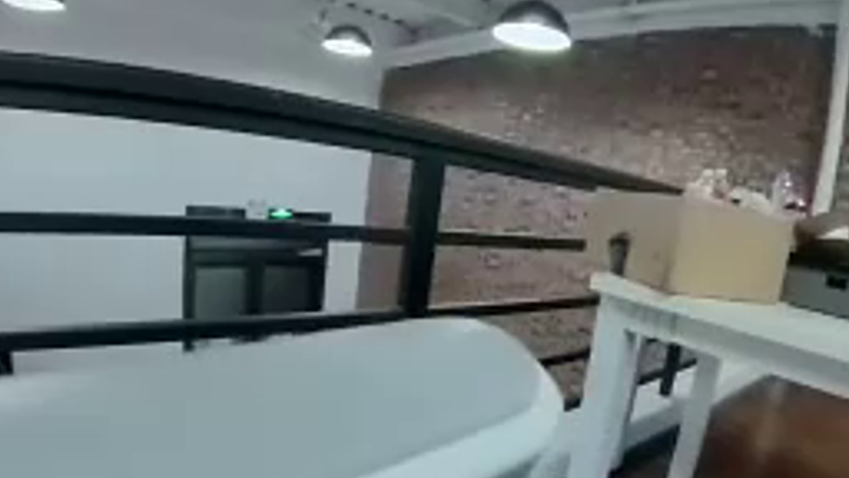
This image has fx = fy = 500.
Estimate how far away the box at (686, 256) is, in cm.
68.0
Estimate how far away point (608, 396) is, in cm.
77.9
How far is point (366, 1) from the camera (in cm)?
554.3
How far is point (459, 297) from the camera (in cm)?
558.6
